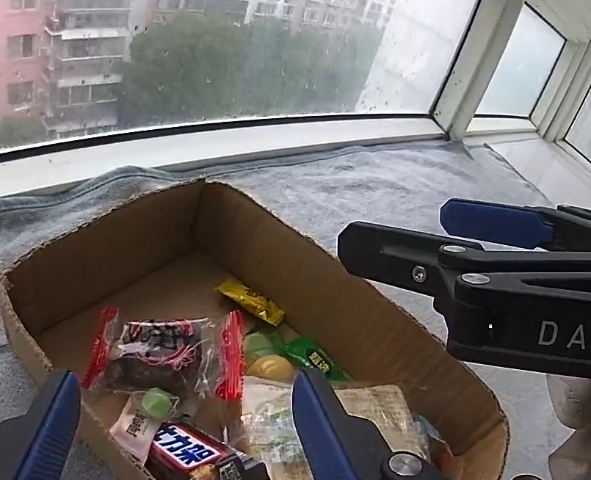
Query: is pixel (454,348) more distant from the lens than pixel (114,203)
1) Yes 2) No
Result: 2) No
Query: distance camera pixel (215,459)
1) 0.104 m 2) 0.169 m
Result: 2) 0.169 m
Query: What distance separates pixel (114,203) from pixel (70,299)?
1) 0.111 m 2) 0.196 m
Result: 1) 0.111 m
